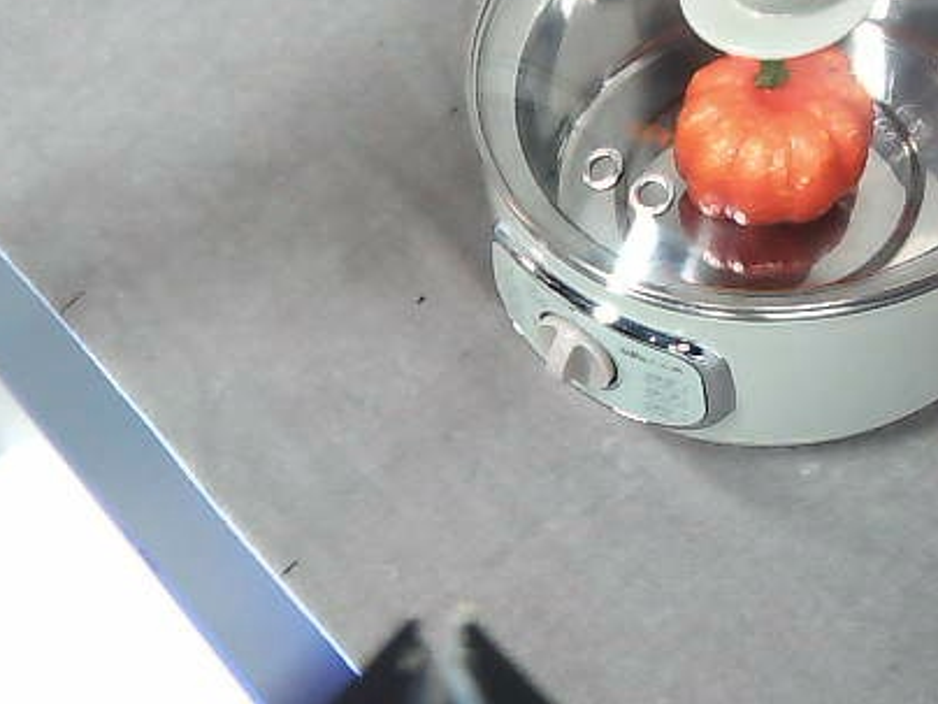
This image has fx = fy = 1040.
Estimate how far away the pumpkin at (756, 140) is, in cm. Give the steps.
Physical span ≈ 8.0 cm
Endpoints: (673, 146), (872, 133)
Span in the image = √((872 - 673)² + (146 - 133)²) = 199 px
Distance from the camera = focal length × physical span / span in the image = 1040 × 8.0 / 199 = 41.8 cm
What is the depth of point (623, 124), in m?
0.523
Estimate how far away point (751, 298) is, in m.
0.370
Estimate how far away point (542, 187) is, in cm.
42.7
